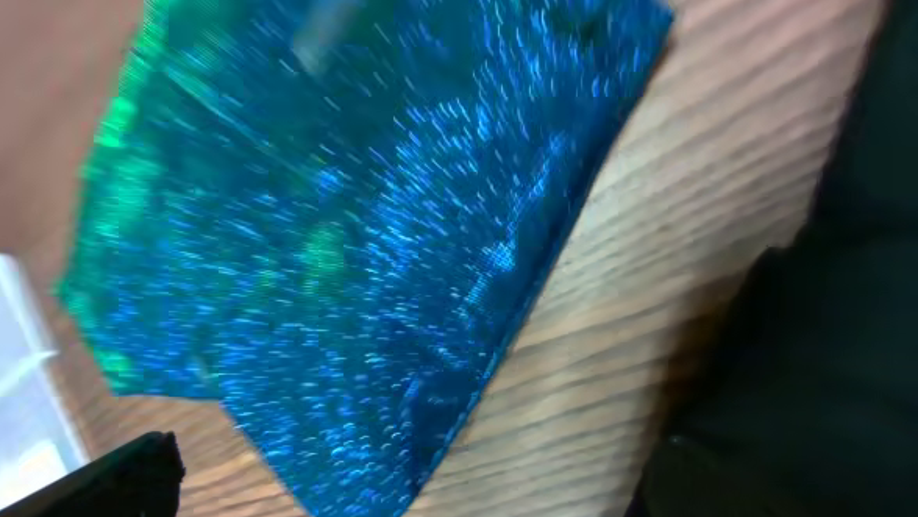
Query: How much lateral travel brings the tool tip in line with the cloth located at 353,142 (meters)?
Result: Roughly 0.025 meters to the left for the cloth located at 353,142.
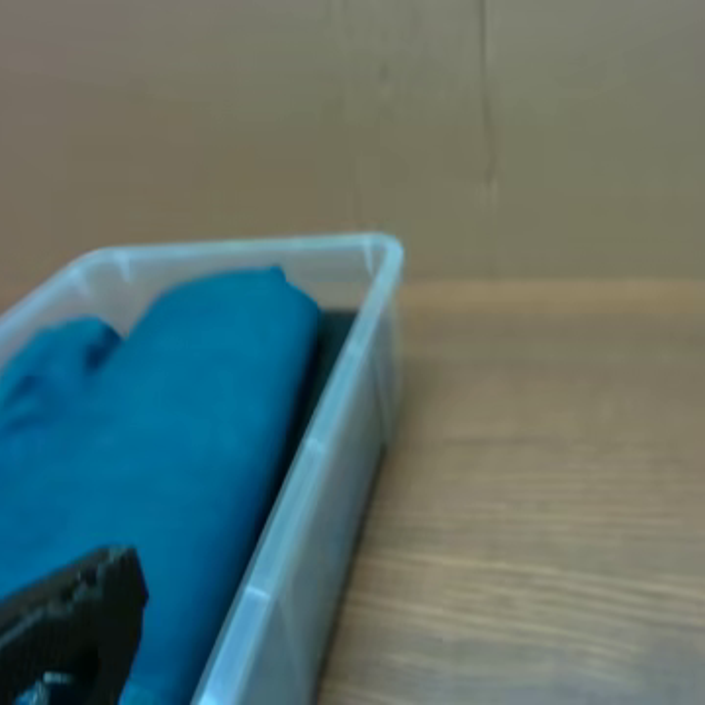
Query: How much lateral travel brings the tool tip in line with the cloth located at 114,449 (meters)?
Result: Roughly 0.160 meters to the left for the cloth located at 114,449.
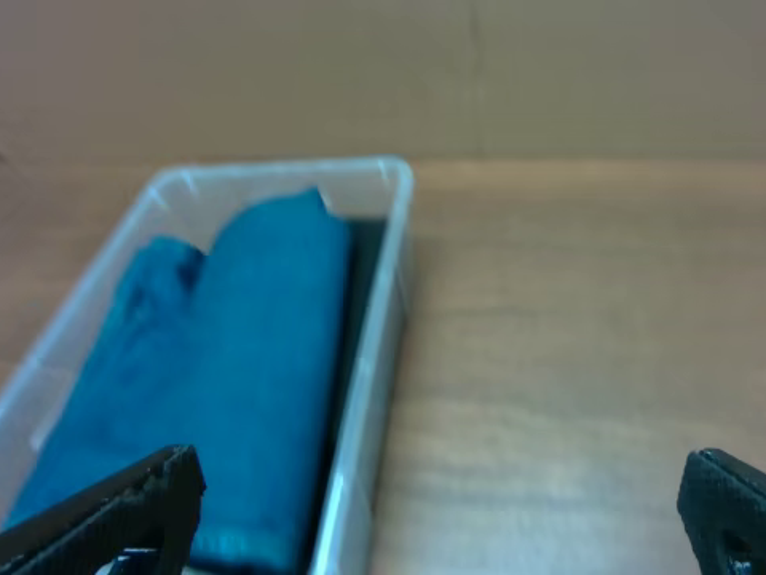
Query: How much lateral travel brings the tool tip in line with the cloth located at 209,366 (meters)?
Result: Roughly 0.166 meters to the left for the cloth located at 209,366.
